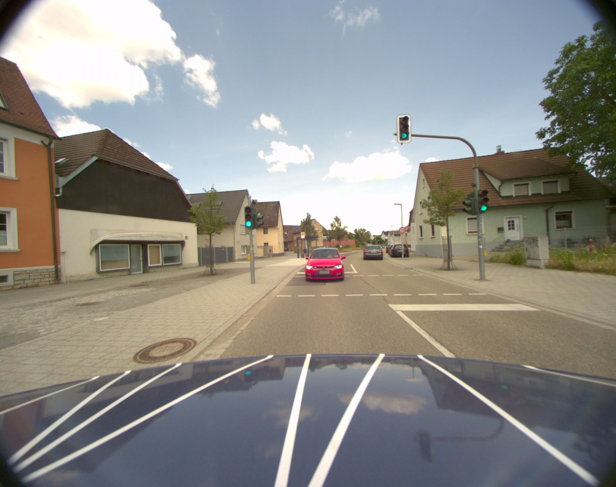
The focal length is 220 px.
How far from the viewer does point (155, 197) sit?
1619 centimetres

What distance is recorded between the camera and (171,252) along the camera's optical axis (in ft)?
55.8

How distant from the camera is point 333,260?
984 centimetres

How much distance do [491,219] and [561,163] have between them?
8.55m

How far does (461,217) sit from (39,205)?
2764 cm

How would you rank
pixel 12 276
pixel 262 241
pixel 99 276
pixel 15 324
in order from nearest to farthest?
pixel 15 324, pixel 12 276, pixel 99 276, pixel 262 241

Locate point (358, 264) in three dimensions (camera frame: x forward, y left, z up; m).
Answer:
(16.61, -3.81, -1.43)

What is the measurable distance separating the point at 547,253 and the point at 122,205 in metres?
23.9

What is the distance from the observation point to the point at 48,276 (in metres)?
10.9

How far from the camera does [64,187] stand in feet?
38.0

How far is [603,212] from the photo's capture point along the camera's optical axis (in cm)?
1661

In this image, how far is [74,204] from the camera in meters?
11.9

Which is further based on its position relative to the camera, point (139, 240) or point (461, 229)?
point (461, 229)

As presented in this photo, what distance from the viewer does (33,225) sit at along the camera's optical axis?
10.5 metres

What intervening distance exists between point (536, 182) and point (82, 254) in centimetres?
3207

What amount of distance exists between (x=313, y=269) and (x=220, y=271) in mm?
8545

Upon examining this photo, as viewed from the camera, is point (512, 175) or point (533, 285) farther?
point (512, 175)

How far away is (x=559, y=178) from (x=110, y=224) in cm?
3269

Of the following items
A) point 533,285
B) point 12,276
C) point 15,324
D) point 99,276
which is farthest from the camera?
point 99,276

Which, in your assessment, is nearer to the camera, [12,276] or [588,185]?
[12,276]

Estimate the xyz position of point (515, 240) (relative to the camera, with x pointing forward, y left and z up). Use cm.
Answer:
(1799, -1713, 49)

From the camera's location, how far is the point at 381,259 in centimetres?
2041

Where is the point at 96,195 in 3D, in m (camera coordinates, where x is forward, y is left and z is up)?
(12.90, 12.67, 3.01)
